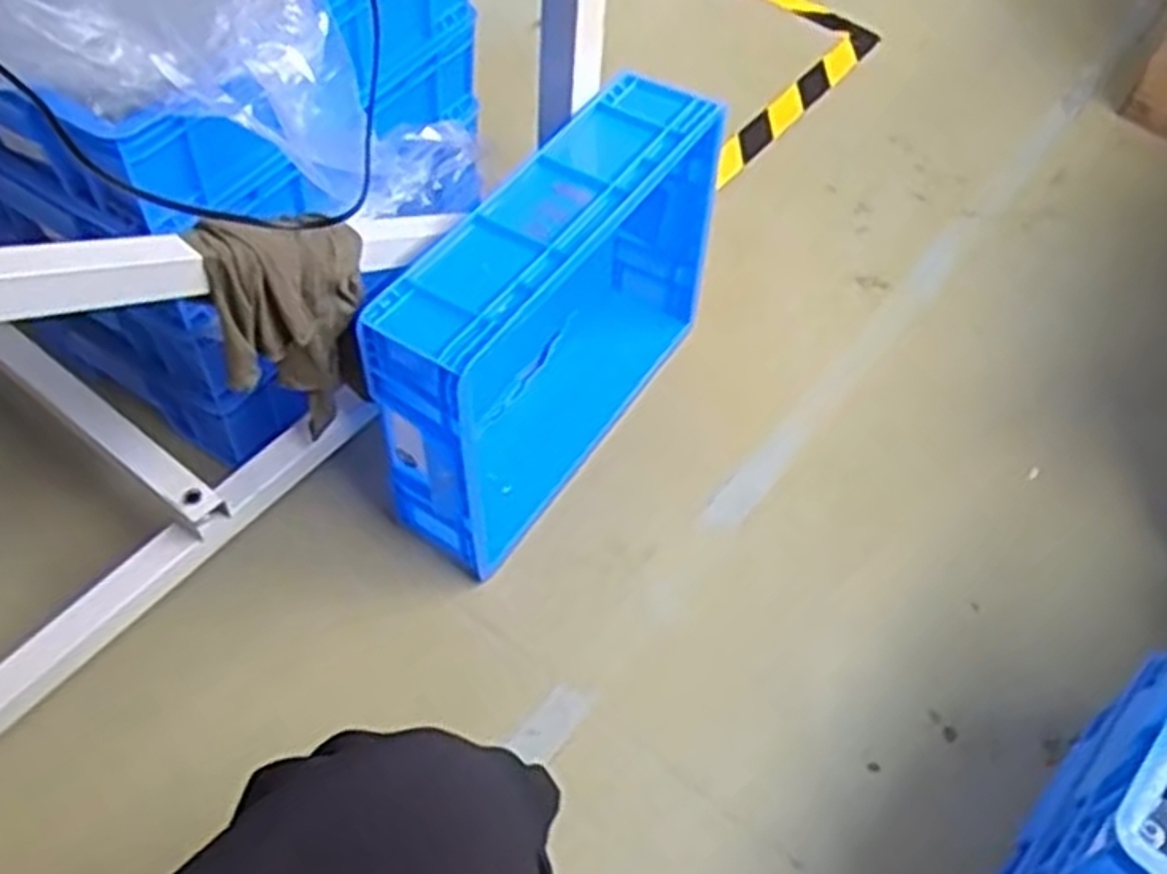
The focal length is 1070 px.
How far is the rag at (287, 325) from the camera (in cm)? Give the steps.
Edge pixels: (310, 228), (312, 437)
True span ≈ 16.0 cm
Span in the image = √((312 − 310)² + (437 − 228)²) = 209 px
Distance = focal length × true span ÷ span in the image = 1070 × 16.0 ÷ 209 = 81.9 cm
